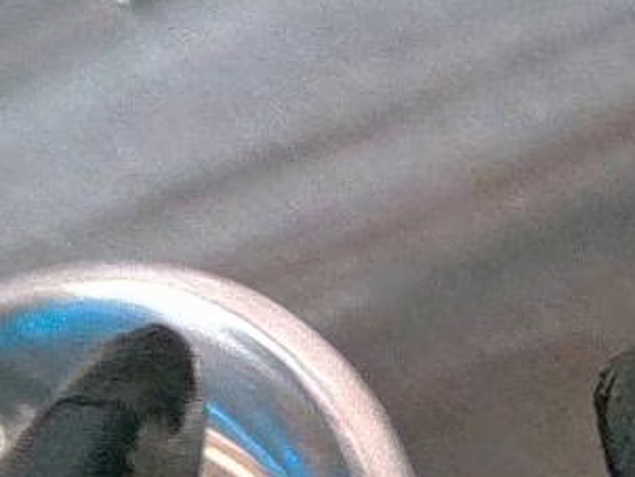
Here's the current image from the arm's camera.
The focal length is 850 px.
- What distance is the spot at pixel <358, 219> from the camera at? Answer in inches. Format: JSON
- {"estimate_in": 6.4}
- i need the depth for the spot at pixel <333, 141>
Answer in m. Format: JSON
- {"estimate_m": 0.181}
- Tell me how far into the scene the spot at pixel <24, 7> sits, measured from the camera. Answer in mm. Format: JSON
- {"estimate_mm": 289}
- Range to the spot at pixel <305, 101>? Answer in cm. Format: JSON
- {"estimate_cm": 19.5}
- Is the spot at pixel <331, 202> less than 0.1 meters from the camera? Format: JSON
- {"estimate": false}
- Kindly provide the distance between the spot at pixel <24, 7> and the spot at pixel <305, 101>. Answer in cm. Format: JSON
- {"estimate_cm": 14.0}
